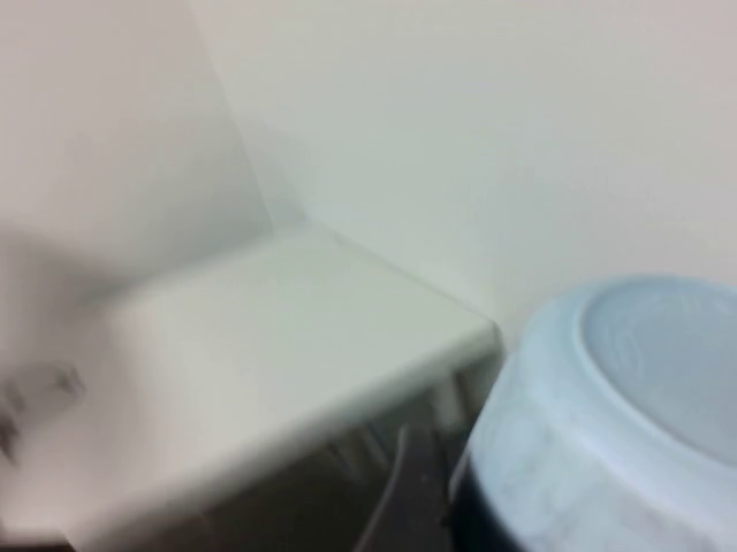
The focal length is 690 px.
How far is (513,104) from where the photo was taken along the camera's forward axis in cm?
53.2

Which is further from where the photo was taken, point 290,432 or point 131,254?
point 131,254

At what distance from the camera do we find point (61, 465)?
0.71m

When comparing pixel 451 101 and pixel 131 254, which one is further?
pixel 131 254

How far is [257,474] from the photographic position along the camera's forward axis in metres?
0.67

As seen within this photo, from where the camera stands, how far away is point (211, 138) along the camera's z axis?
110.2 centimetres

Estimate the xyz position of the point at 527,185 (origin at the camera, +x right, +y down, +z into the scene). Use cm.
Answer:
(13.7, -8.1, 56.8)

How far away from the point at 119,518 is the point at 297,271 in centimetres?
41.6

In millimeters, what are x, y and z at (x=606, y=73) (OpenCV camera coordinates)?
(156, -134, 443)

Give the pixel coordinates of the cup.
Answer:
[599,414]

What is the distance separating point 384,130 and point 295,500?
1.342 feet

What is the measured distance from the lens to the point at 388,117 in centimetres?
69.9

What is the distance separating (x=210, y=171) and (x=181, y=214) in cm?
8.5

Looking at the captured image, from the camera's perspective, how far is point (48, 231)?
3.439 feet

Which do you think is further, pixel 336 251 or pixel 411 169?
pixel 336 251

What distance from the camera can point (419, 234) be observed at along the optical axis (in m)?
0.77

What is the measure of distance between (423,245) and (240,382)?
0.825ft

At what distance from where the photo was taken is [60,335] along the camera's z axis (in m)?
0.98
